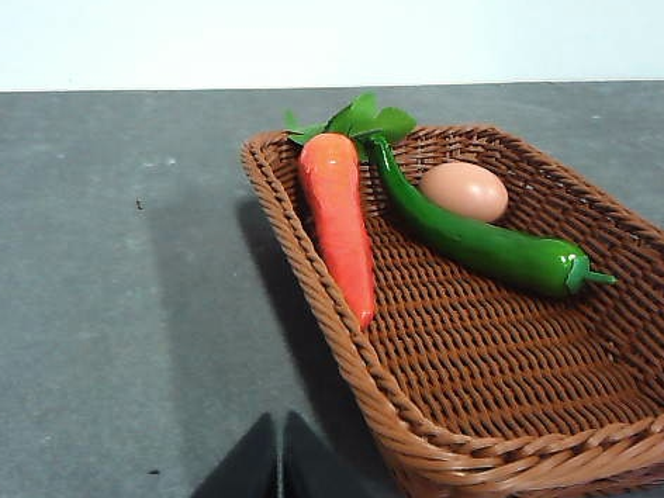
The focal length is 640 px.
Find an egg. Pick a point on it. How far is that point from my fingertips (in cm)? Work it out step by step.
Where the fingertips would meet: at (285, 429), depth ≈ 12.3 cm
Egg: at (463, 190), depth ≈ 41.7 cm
Ahead = object depth − fingertip depth = 41.7 − 12.3 = 29.4 cm
Right of the fingertips ≈ 11.8 cm
Down from the fingertips ≈ -8.6 cm
Distance = √(ahead² + right² + down²) = √(29.4² + 11.8² + (-8.6)²) = 32.8 cm
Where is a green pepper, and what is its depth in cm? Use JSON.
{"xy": [474, 239], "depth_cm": 37.9}
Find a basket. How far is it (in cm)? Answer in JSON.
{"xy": [552, 446], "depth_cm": 20.2}
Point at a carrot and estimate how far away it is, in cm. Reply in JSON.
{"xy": [336, 220], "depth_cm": 36.5}
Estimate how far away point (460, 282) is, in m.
0.38
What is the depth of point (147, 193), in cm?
49.4
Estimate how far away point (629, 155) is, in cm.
60.8
